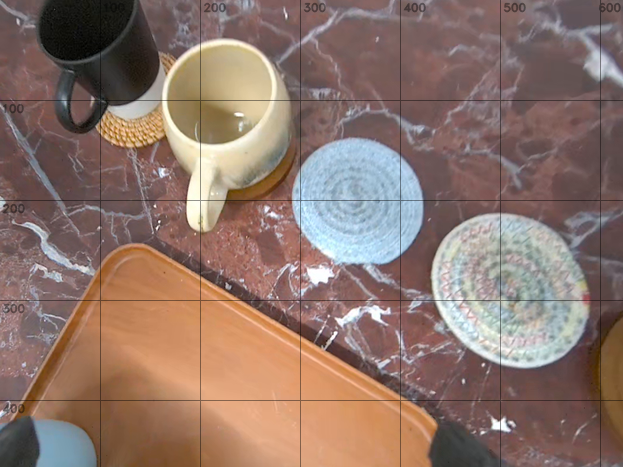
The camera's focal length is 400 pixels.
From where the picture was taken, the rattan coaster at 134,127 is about 37.1 cm away.
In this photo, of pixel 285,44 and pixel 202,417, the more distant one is pixel 285,44.
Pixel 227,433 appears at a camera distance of 31.1 cm.
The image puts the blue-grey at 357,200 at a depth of 35.6 cm.
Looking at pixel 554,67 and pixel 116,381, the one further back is pixel 554,67.
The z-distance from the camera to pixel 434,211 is 36.2 cm.
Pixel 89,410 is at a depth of 31.0 cm.
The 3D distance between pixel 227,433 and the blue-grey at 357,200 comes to 20.6 cm.
